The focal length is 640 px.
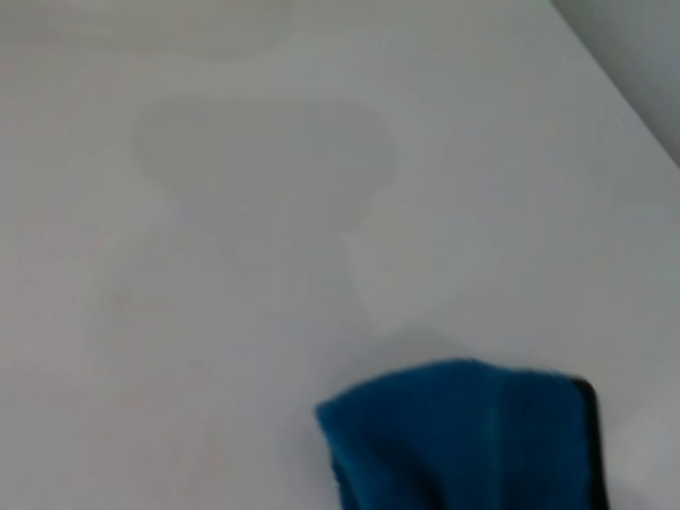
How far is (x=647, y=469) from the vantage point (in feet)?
0.90

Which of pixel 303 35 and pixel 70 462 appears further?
pixel 303 35

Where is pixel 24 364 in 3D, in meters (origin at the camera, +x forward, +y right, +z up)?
(0.240, -0.119, -0.040)

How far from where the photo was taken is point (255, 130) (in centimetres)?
31.0

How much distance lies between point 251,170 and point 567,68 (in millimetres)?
205

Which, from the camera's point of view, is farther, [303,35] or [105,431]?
[303,35]

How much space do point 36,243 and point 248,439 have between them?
11.5 cm

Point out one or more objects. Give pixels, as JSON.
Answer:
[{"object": "rag", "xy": [468, 436]}]

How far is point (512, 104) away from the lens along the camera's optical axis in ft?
1.18

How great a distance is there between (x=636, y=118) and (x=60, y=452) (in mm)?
336

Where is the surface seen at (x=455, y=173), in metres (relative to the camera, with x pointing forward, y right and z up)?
(0.327, 0.055, 0.042)

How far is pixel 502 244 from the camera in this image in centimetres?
31.3

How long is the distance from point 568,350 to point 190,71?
0.22 meters

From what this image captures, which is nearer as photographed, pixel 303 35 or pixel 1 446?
pixel 1 446

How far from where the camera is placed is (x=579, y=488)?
0.25m

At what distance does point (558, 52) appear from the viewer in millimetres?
386

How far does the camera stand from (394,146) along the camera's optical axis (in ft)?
1.07

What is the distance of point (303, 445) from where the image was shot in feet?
0.83
